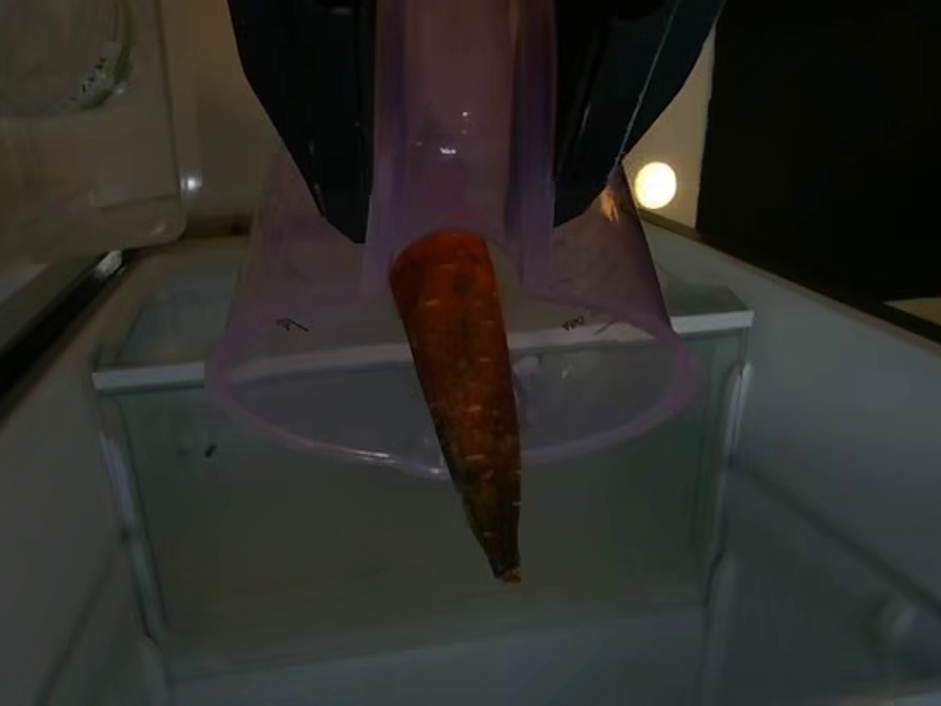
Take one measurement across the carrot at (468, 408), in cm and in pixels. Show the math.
True size ≈ 1.3 cm
Edges: (432, 419), (513, 396)
Size in the image = sqrt((513 - 432)^2 + (419 - 396)^2) = 84 px
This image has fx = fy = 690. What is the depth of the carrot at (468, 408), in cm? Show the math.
Depth = focal length * true size / size in the image = 690 * 1.3 / 84 = 10.7 cm
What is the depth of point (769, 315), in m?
0.484
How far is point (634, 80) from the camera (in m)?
0.075
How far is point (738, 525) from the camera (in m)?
0.536
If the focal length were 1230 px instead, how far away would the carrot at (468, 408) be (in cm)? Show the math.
Depth = focal length * true size / size in the image = 1230 * 1.3 / 84 = 19.0 cm
